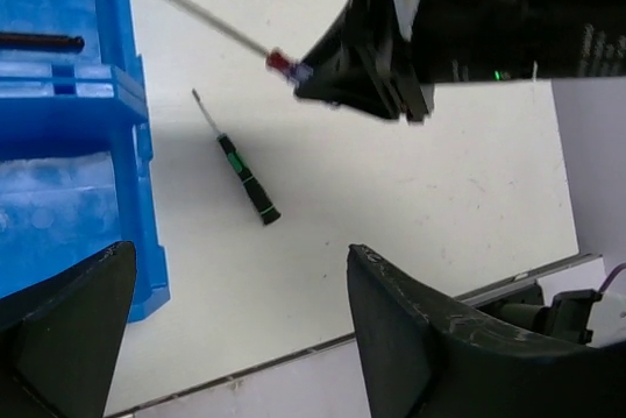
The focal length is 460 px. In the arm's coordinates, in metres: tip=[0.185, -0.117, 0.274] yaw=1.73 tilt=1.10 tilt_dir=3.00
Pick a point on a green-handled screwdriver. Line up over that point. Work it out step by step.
Green-handled screwdriver: pixel (268, 212)
Spot straight below the gripper: (91, 260)
Offset right in the image ≈ 0.161 m
Offset up in the image ≈ 0.048 m
Image right, in the arm's axes = (cos(yaw), sin(yaw)) = (cos(1.73), sin(1.73)) = (-0.159, 0.987)
Image up, in the arm's axes = (-sin(yaw), cos(yaw)) = (-0.987, -0.159)
Move = offset right * image right + offset up * image up = 0.161 * (-0.159, 0.987) + 0.048 * (-0.987, -0.159) = (-0.073, 0.151) m
Goal = tip + move = (0.185, -0.117) + (-0.073, 0.151) = (0.112, 0.034) m
Length of the move = sqrt((-0.073)^2 + 0.151^2) = 0.168 m
Lined up already (within 0.02 m)? 0.168 >= 0.02, so no
